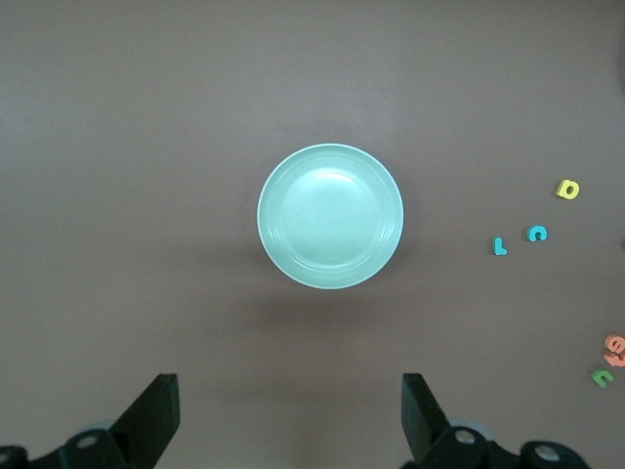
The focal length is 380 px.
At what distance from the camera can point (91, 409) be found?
23.23 inches

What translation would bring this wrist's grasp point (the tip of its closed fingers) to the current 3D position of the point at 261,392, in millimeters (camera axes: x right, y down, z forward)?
(-73, 174, 417)

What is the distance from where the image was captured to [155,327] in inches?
22.30

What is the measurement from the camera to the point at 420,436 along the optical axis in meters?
0.123

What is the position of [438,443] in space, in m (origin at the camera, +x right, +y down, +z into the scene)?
(0.034, 0.057, 0.104)

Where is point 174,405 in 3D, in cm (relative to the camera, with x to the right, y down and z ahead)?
(-5.6, 6.6, 14.8)

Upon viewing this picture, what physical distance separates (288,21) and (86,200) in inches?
14.77

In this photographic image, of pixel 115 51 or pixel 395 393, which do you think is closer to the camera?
pixel 115 51

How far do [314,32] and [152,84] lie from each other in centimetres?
23.0

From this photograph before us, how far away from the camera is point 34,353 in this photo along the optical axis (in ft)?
1.887

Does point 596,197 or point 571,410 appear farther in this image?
point 571,410

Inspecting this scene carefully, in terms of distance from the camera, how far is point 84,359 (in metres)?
0.576

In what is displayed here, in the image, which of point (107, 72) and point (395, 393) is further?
point (395, 393)

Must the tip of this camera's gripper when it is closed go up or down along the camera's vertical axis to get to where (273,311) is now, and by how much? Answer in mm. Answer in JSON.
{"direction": "down", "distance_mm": 45}

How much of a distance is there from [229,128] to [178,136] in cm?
7.3

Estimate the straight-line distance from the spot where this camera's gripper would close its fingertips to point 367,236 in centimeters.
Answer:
38.3

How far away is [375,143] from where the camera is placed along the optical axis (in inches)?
20.47

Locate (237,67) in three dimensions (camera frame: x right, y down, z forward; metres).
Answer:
(-0.104, -0.230, 0.506)

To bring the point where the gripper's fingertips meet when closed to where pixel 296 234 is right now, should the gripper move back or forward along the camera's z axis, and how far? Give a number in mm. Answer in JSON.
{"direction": "forward", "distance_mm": 369}

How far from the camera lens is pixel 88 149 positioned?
0.526m

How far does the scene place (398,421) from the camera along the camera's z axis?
0.585 m

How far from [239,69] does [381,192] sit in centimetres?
25.3

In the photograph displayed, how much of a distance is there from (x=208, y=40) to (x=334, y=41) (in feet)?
0.551

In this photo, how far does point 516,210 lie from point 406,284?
0.186 m

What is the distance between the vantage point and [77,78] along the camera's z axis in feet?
1.675
